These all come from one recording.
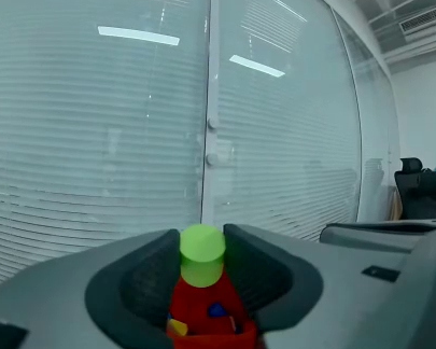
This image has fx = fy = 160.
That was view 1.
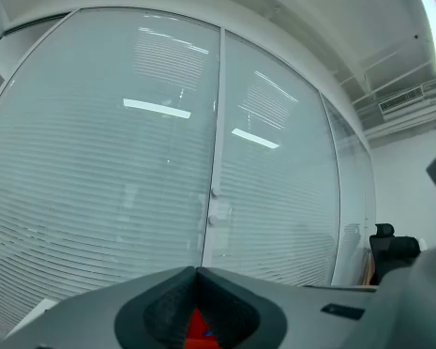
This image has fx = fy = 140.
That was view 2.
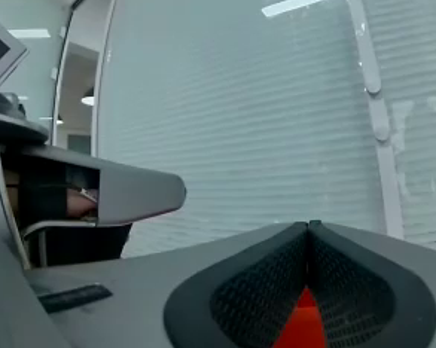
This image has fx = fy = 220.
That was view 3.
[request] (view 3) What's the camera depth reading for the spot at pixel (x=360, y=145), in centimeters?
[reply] about 37.2 cm
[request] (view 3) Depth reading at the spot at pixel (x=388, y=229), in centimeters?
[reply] about 34.9 cm
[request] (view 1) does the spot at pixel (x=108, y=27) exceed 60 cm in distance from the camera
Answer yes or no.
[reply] no
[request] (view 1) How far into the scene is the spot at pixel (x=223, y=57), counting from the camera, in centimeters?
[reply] about 40.9 cm
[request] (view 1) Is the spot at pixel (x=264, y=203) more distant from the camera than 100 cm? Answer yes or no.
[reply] no
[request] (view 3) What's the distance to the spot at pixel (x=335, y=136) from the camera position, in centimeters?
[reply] about 40.2 cm
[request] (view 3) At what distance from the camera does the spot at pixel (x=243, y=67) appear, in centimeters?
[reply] about 52.2 cm
